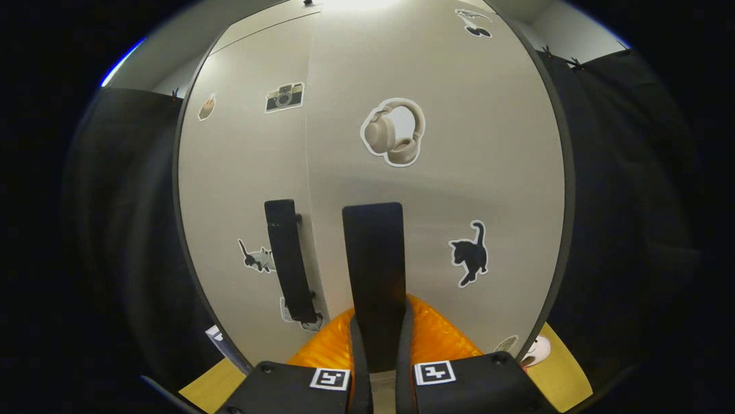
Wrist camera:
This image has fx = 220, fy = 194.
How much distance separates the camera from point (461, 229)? The depth is 16 centimetres.
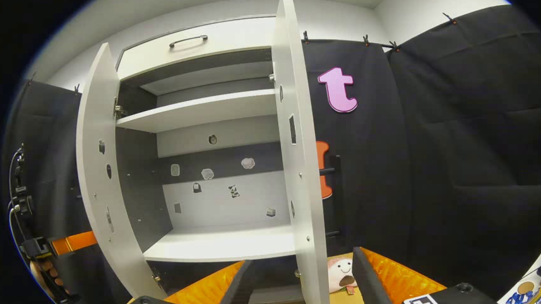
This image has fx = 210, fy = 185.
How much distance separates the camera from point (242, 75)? The depth is 27 centimetres.
